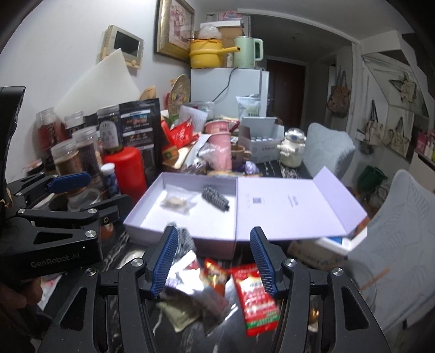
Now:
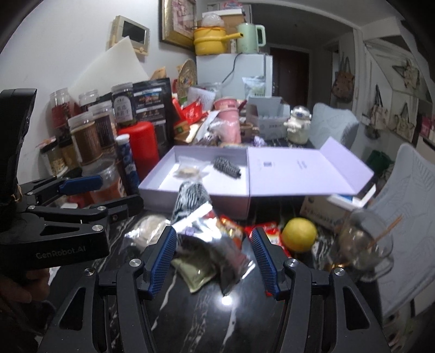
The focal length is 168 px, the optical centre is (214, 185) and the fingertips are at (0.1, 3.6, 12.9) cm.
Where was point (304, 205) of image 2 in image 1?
[292, 245]
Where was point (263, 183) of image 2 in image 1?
[251, 224]
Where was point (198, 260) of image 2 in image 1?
[182, 304]
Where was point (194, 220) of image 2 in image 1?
[177, 270]
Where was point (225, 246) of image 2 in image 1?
[207, 298]
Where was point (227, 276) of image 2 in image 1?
[209, 322]
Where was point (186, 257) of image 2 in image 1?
[171, 301]
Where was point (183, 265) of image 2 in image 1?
[168, 308]
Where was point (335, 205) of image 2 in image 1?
[324, 248]
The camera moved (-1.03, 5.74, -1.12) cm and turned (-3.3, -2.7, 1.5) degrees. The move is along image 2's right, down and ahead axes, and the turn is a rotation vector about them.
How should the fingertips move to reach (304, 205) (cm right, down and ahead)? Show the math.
Match in image 1: (292, 245)
Lens distortion: too large to triangulate
Estimated depth ≈ 30.3 cm
Right of the camera ≈ 18.4 cm
Down from the camera ≈ 4.1 cm
Offset = (right, down, depth) − fingertips = (18.4, 4.1, 30.3) − (0.1, 3.6, 12.9) = (18.3, 0.5, 17.4) cm
Between the fingers? no
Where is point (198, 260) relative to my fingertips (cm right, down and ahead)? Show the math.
Match in image 1: (182, 304)
Lens distortion: too large to triangulate
Estimated depth ≈ 22.2 cm
Right of the camera ≈ -2.3 cm
Down from the camera ≈ 10.8 cm
Offset = (right, down, depth) − fingertips = (-2.3, 10.8, 22.2) − (0.1, 3.6, 12.9) = (-2.4, 7.2, 9.3) cm
Between the fingers? no
